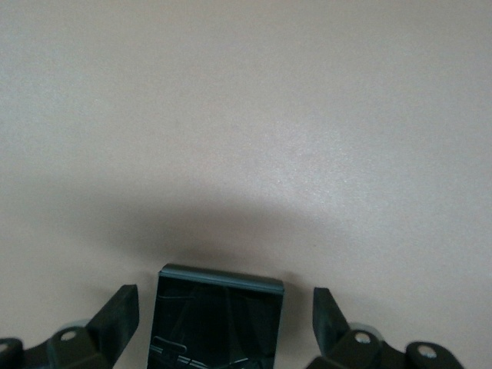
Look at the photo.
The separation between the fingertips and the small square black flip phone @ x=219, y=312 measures 1.3 cm.
